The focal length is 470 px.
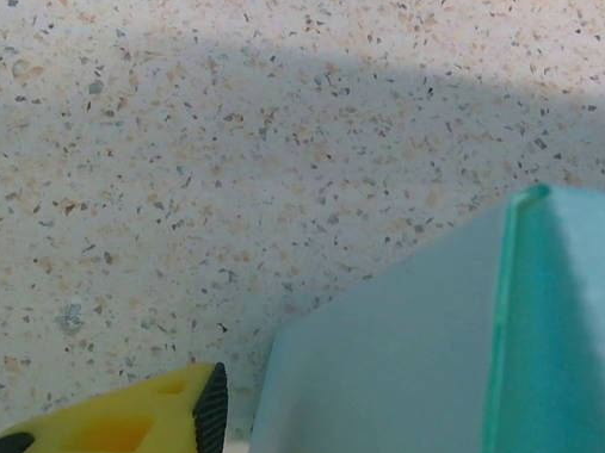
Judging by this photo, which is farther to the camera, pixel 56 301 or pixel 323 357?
pixel 56 301

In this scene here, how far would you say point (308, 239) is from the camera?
14.6cm

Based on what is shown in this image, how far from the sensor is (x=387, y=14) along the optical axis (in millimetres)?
168

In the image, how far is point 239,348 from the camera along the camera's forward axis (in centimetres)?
13.6

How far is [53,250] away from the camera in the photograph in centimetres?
13.1

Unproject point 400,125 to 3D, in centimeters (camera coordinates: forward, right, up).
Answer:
(16.0, 3.3, 3.5)

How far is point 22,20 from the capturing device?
141 millimetres

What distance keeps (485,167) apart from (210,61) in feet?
0.33

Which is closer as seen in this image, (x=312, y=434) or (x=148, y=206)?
(x=312, y=434)

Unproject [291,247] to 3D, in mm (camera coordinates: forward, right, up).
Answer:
(145, -3, -6)

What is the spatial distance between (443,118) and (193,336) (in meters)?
0.11

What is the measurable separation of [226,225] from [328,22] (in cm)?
8.2

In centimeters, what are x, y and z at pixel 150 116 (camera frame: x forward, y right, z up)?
(14.4, -4.8, 3.5)

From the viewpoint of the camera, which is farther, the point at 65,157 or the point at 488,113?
the point at 488,113

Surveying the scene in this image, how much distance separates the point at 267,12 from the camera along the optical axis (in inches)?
6.25

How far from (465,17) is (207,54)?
3.86 inches

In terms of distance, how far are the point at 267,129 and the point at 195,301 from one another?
59 mm

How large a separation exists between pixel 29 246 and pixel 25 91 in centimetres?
4.8

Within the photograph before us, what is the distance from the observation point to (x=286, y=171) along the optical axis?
14.9 centimetres

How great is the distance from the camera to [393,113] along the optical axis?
161mm

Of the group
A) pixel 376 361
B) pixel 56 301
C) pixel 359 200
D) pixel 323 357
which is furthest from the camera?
pixel 359 200

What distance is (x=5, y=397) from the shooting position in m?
0.12

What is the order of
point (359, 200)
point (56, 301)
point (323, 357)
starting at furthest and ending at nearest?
point (359, 200), point (56, 301), point (323, 357)
